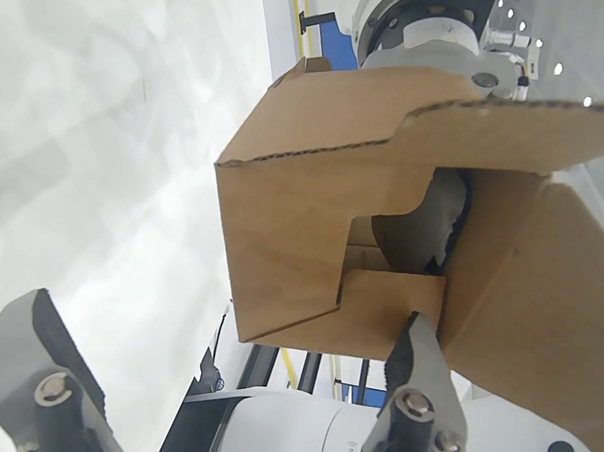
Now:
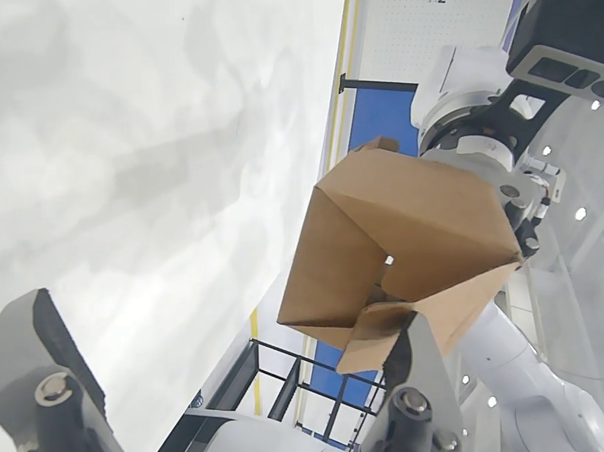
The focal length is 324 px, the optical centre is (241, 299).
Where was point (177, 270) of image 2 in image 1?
[114, 266]
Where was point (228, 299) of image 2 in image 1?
[197, 281]
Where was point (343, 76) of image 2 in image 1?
[300, 13]
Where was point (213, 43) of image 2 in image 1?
[69, 6]
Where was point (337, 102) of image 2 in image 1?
[301, 43]
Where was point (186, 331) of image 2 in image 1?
[151, 326]
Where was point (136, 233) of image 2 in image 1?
[38, 240]
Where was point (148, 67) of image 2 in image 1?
out of view
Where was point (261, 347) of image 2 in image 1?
hidden
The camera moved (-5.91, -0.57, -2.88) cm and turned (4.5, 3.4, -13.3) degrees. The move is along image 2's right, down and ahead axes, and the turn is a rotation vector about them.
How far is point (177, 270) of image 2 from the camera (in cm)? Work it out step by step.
In image 1: (114, 266)
Lens distortion: small
Corrected for the turn = (114, 266) rotated by (-4.5, -3.4, 13.3) degrees = (101, 260)
Disparity in x = 101 - 177 = -76 px
Pixels from centre = 101 - 241 = -140 px
Depth = (focal length * move right - pixels from centre * move ahead) / disparity = (324 * (-5.91) - (-140) * (-2.88)) / (-76) = (-1914.84 - 403.2) / (-76) = -2318.04 / (-76) = 30.5 cm
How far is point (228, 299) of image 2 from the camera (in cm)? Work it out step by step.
In image 1: (197, 281)
Lens distortion: small
Corrected for the turn = (197, 281) rotated by (-4.5, -3.4, 13.3) degrees = (180, 294)
Disparity in x = 180 - 228 = -48 px
Pixels from centre = 180 - 241 = -61 px
Depth = (focal length * move right - pixels from centre * move ahead) / disparity = (324 * (-5.91) - (-61) * (-2.88)) / (-48) = (-1914.84 - 175.68) / (-48) = -2090.52 / (-48) = 43.6 cm
